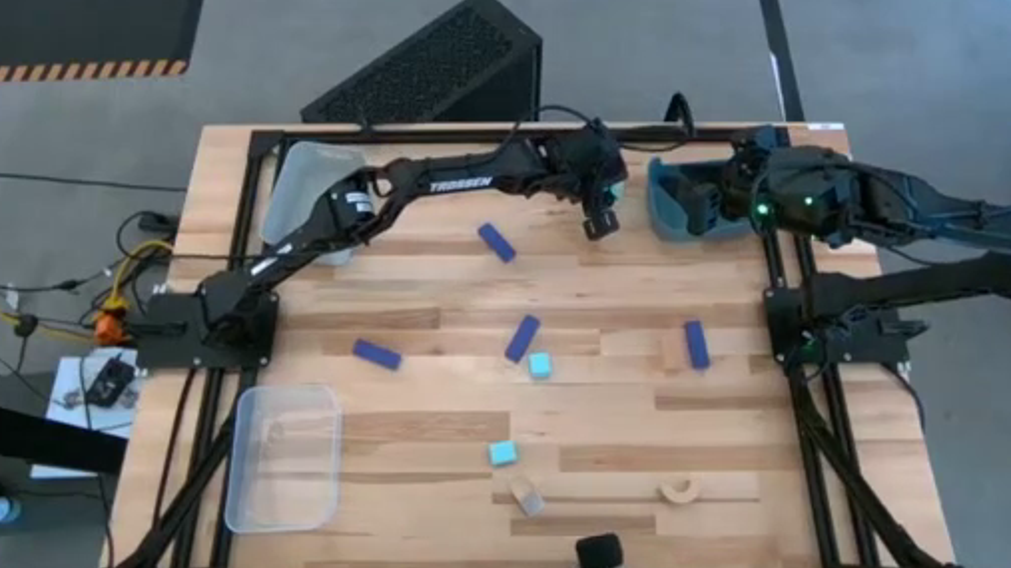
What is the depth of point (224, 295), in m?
0.902
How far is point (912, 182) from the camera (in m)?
0.660
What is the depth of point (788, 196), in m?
0.642
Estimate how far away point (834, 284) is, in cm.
89.1
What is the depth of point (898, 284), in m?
0.843
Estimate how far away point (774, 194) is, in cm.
70.6
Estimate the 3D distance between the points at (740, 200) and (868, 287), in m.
0.288
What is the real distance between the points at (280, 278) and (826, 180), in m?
0.699
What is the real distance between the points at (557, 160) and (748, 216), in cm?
28.8
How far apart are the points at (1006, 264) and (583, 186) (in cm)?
54.3
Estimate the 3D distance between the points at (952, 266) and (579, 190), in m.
0.503
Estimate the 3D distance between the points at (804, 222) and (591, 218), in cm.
38.5
